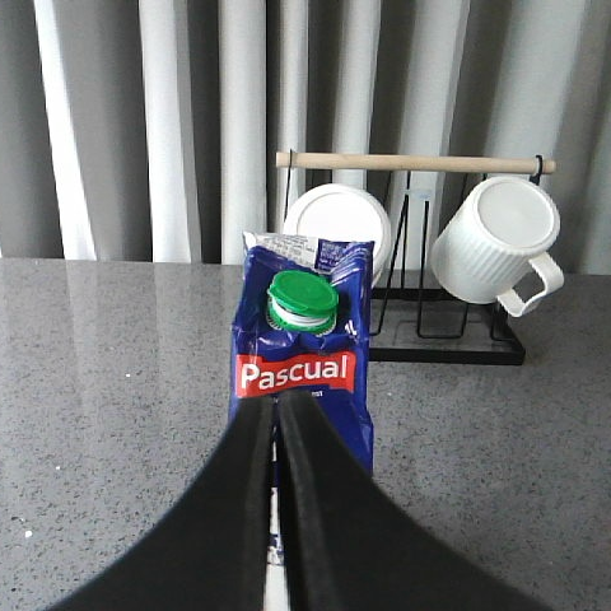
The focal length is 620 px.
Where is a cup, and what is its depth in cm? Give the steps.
Location: (504, 228)
Opposite edges: (470, 302), (547, 195)
Apparent size = √((547 - 470)² + (302 - 195)²) = 132 px
Actual size ≈ 11.6 cm
Depth = focal length × actual size / apparent size = 620 × 11.6 / 132 = 54.5 cm
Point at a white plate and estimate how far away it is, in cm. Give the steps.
Location: (340, 213)
Opposite edges: (300, 197), (389, 249)
Apparent size = √((389 - 300)² + (249 - 197)²) = 103 px
Actual size ≈ 8.3 cm
Depth = focal length × actual size / apparent size = 620 × 8.3 / 103 = 50.0 cm
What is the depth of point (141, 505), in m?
0.41
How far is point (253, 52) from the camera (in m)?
0.66
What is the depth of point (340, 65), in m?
0.67
